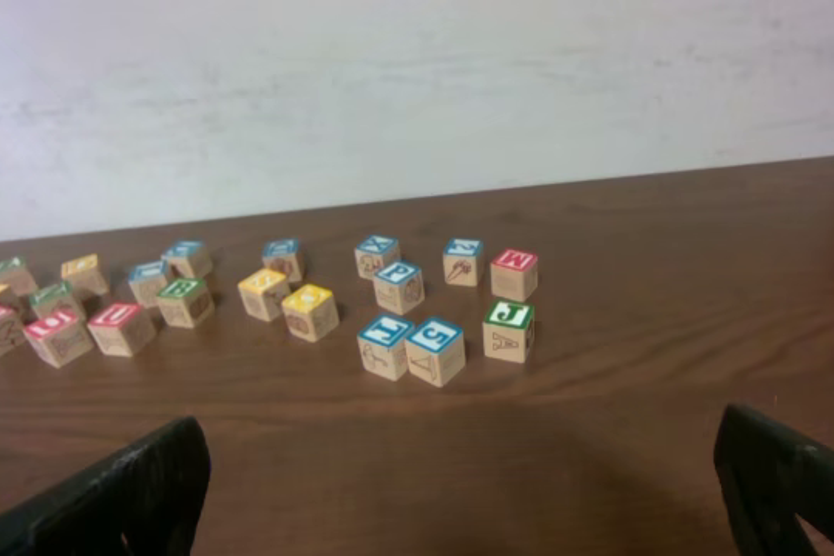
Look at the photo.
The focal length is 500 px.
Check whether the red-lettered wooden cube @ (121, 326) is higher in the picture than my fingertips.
yes

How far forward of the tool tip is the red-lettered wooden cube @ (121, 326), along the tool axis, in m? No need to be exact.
approx. 0.26 meters

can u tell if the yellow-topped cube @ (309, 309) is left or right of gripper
left

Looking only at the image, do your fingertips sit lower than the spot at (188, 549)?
no

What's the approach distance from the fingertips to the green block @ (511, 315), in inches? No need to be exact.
approx. 9 inches

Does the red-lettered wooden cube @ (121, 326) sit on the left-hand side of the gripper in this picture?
yes

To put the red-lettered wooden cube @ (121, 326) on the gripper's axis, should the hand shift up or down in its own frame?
down

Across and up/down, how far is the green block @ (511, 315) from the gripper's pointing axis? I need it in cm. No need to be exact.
right: 4 centimeters, down: 10 centimeters

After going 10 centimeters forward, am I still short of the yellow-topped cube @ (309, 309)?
yes

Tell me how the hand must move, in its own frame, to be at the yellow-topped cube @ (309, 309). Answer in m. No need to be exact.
left: 0.11 meters, down: 0.11 meters, forward: 0.26 meters

